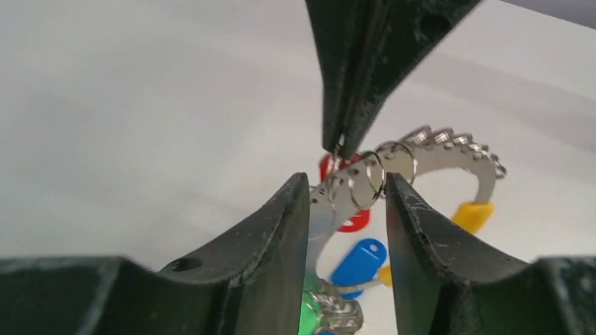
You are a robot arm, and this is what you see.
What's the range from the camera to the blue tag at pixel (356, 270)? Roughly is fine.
28 centimeters
